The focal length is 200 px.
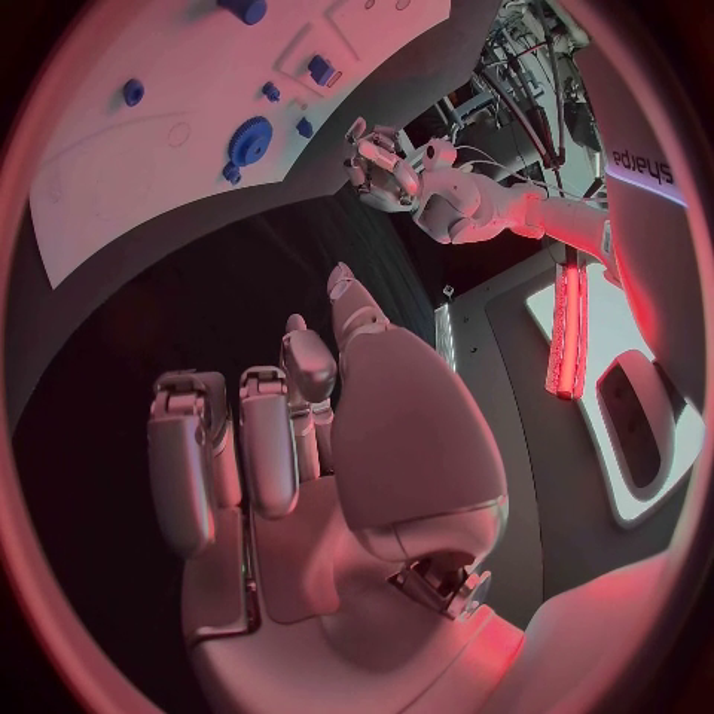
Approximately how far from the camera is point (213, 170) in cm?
17.0

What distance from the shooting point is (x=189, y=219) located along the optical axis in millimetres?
207

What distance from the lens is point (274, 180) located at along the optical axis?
307mm

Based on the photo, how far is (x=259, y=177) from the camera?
0.264 m

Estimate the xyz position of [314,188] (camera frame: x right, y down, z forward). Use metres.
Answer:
(-0.110, -0.400, 0.508)

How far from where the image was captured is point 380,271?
1582 mm

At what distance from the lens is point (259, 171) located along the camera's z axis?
0.819 ft

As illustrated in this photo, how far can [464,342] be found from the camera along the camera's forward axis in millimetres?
2023

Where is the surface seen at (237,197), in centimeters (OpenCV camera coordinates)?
(-19.7, -22.0, 26.9)

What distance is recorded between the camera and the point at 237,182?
0.662 feet

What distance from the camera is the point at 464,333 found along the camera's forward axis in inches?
82.34

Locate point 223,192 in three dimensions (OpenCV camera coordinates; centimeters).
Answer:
(-19.6, -20.2, 23.1)
